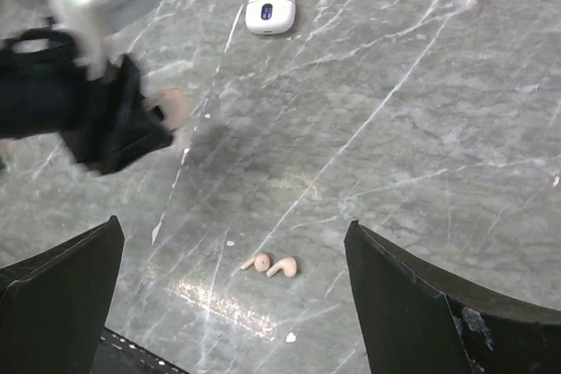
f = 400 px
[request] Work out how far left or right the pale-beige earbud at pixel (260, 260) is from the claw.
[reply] Right 1.8 cm
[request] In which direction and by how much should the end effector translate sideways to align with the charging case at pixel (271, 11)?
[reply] Right 2.9 cm
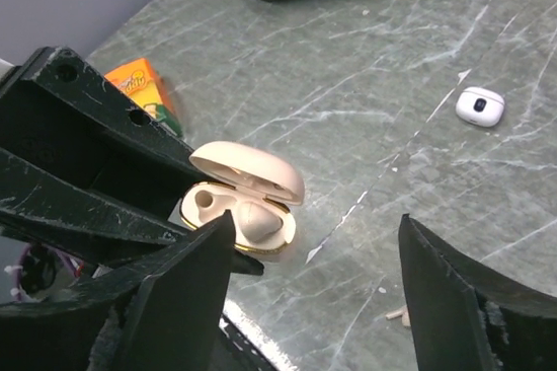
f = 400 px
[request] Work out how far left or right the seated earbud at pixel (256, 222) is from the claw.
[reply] Left 2.4 cm
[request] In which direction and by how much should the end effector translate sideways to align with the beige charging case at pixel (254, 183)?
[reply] Left 2.7 cm
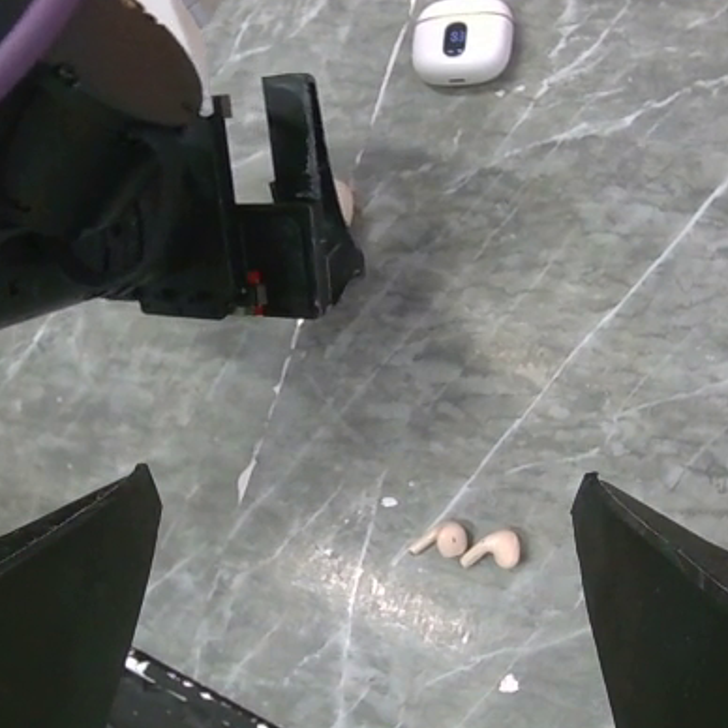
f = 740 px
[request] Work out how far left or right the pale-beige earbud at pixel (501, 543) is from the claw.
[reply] Right 5.9 cm
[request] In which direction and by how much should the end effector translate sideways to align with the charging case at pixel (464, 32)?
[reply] Right 4.2 cm
